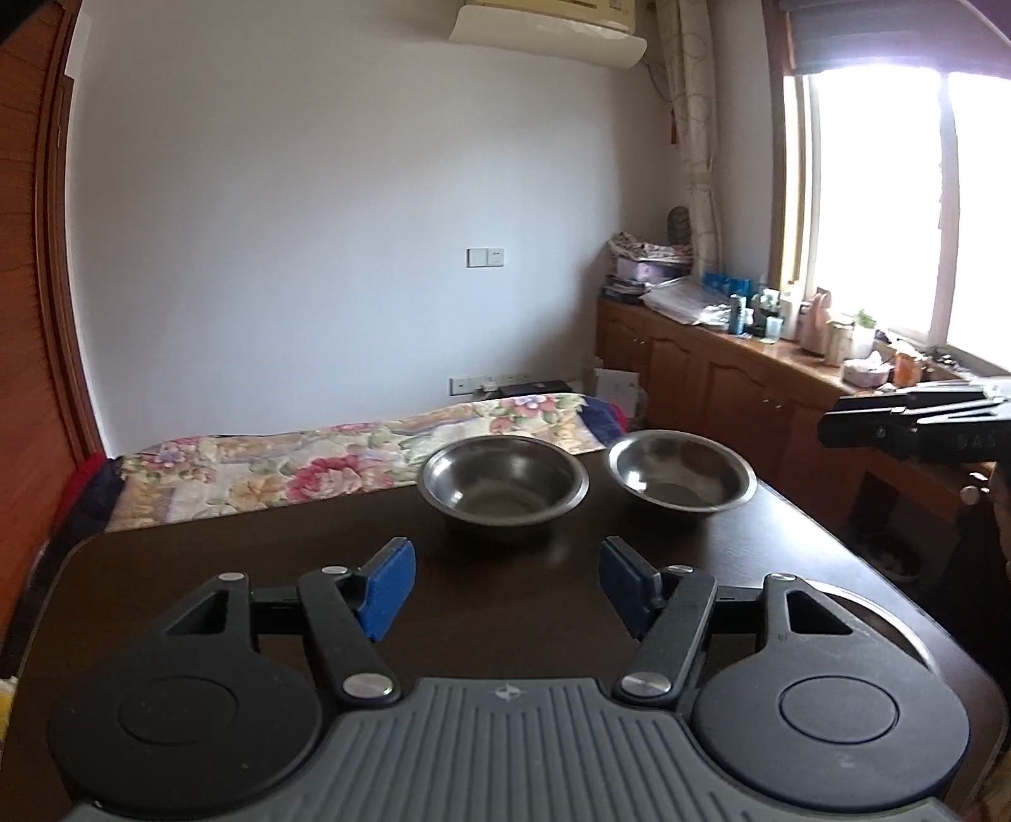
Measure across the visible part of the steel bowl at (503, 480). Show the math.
Physical size ≈ 12.8 cm
Edge pixels: (419, 475), (587, 490)
Size in pixels = √((587 − 419)² + (490 − 475)²) = 169 px
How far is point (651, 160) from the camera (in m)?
1.987
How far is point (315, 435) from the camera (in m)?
1.302
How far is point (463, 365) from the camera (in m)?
2.161
